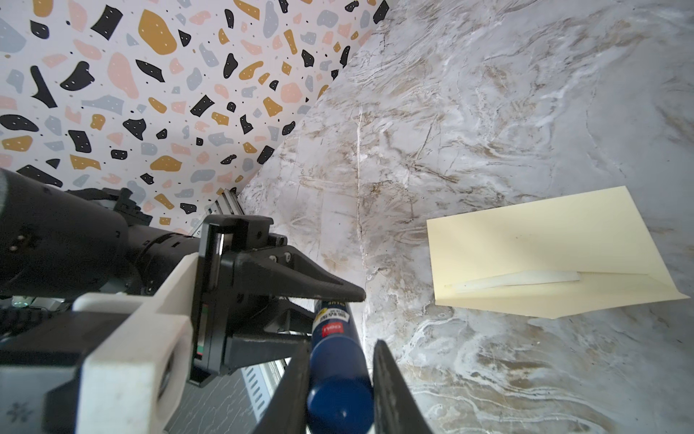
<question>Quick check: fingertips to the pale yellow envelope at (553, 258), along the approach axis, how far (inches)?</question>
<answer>6.6 in</answer>
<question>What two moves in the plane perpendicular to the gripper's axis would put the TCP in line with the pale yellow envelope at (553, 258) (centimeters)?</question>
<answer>25.0 cm right, 8.3 cm down</answer>
